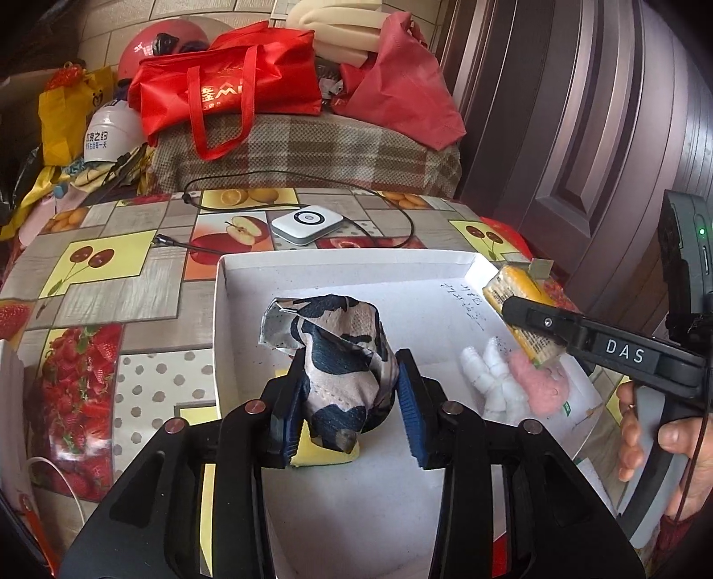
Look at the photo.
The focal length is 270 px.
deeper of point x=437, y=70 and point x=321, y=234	point x=437, y=70
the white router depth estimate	34.0 centimeters
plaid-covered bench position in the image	x=312, y=147
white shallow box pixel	x=357, y=261
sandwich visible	no
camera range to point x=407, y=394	8.6 centimeters
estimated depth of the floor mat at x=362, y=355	can't see any floor mat
